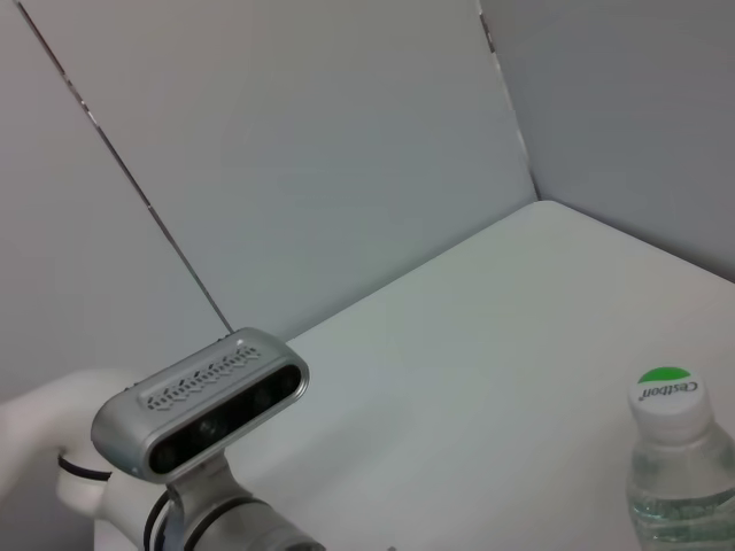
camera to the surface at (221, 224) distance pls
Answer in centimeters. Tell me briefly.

Looks like 73.5 cm.

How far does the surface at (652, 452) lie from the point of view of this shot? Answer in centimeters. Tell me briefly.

Roughly 30.9 cm from the viewpoint.

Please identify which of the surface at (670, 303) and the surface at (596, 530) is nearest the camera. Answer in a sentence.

I'd say the surface at (596, 530).

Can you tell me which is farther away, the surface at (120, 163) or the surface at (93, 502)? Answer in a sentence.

It would be the surface at (120, 163).

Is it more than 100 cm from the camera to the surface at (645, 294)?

no

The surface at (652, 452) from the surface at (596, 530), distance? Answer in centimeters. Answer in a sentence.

It's about 17.2 cm.

